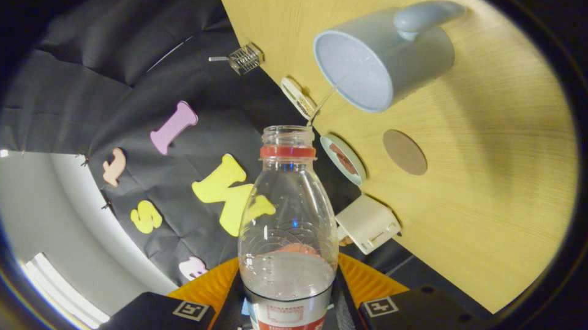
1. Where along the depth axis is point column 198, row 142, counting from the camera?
31.4 inches
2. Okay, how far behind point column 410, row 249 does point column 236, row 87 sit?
7.9 inches
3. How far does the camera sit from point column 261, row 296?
3.6 inches
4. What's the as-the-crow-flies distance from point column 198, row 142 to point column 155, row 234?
24.3 inches
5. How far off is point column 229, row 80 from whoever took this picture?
32.0 inches
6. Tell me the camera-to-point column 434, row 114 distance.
7.0 inches
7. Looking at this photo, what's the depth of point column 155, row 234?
30.9 inches
